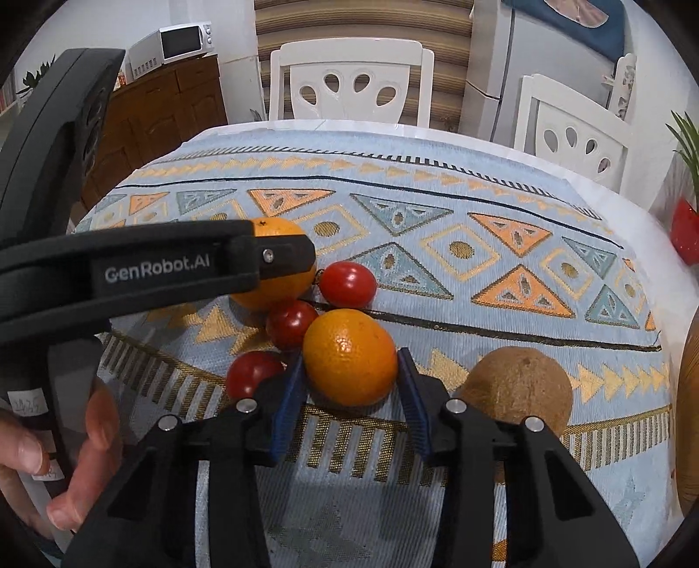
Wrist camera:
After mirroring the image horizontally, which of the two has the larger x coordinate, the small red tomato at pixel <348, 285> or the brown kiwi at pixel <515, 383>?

the small red tomato

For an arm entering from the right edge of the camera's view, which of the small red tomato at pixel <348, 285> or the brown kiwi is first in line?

the brown kiwi

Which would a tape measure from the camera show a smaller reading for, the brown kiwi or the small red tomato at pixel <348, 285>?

the brown kiwi

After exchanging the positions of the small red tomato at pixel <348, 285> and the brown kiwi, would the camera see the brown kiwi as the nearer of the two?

no

